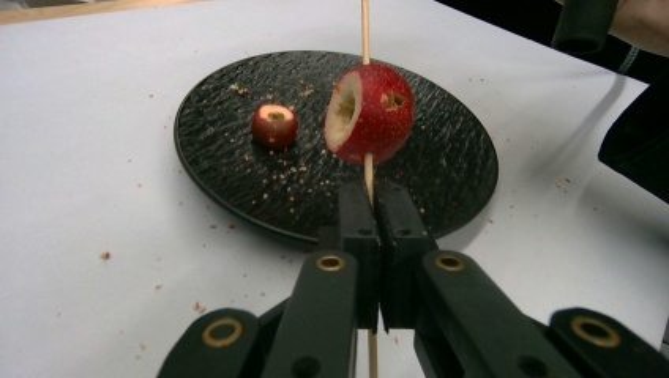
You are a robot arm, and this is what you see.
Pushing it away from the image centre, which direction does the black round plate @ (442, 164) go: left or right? Right
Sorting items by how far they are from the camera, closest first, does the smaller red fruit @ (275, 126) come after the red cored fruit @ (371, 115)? Yes
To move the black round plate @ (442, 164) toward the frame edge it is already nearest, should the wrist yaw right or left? Left
